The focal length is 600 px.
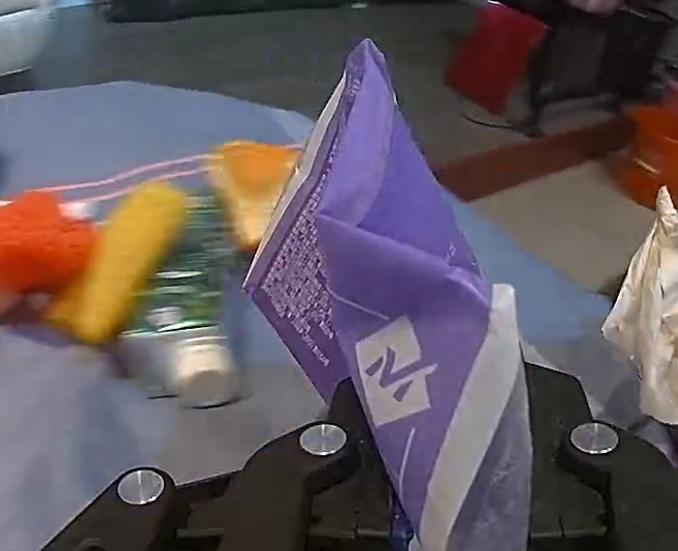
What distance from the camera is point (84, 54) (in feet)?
6.032

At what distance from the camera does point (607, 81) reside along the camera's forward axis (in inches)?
73.31

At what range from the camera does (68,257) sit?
0.280 m

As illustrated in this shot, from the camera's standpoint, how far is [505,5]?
1673 mm

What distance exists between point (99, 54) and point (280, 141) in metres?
1.700

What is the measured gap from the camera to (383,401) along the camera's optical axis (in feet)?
0.280

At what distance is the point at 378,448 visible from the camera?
0.083 m

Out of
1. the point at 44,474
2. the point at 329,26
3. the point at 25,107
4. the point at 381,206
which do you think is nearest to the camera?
the point at 381,206

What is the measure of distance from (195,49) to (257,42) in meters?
0.237

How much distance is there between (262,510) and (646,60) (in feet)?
7.493

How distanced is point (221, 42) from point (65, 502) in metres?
2.021

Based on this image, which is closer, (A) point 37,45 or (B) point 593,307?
(B) point 593,307

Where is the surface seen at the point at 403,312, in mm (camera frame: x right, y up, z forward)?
(9, -6, 88)

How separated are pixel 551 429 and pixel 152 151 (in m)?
0.413

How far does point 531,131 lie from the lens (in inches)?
65.25

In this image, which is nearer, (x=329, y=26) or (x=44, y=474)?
(x=44, y=474)

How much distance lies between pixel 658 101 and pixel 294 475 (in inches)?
88.72

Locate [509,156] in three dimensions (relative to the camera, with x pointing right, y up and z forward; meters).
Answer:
(0.477, 0.331, 1.599)

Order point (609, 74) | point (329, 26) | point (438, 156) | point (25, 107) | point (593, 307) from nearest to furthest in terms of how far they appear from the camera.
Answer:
point (593, 307) → point (25, 107) → point (438, 156) → point (609, 74) → point (329, 26)

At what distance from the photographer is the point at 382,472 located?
0.274 ft

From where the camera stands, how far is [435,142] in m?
1.566

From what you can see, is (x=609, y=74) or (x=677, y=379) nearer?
(x=677, y=379)

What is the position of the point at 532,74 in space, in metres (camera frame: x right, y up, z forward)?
(0.540, 0.567, 1.555)
